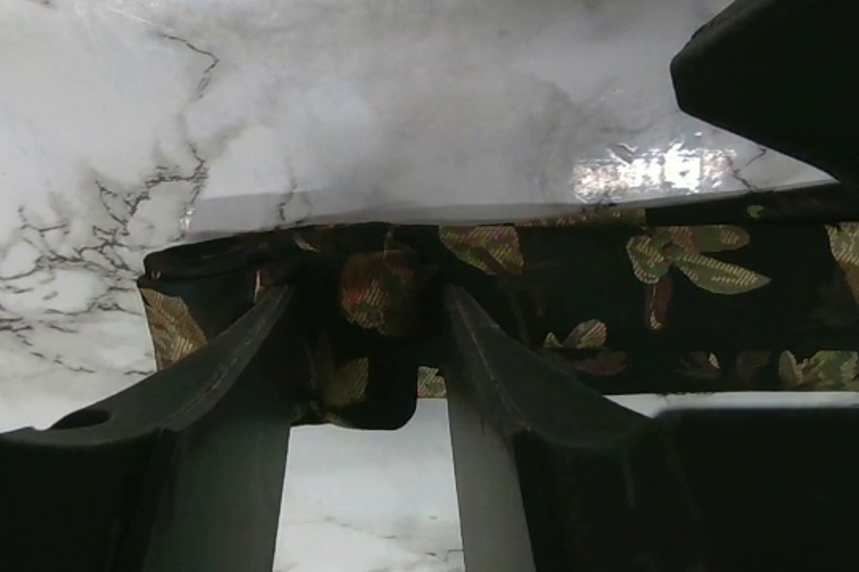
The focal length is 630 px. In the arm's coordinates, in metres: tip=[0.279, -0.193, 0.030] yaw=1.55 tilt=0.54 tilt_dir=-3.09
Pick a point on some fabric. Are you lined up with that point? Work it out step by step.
Fabric: at (757, 292)
Going straight down, the gripper lands at: (367, 302)
Offset right in the picture ≈ 0.094 m
Offset up in the picture ≈ 0.002 m
Picture right, in the arm's axes = (cos(yaw), sin(yaw)) = (cos(1.55), sin(1.55)) = (0.021, 1.000)
Picture up, in the arm's axes = (-sin(yaw), cos(yaw)) = (-1.000, 0.021)
Move = offset right * picture right + offset up * picture up = 0.094 * (0.021, 1.000) + 0.002 * (-1.000, 0.021) = (0.000, 0.094) m
Goal = tip + move = (0.279, -0.193) + (0.000, 0.094) = (0.279, -0.099) m
Distance to move = sqrt(0.000^2 + 0.094^2) = 0.094 m
Lined up (within 0.02 m)? 0.094 >= 0.02, so no
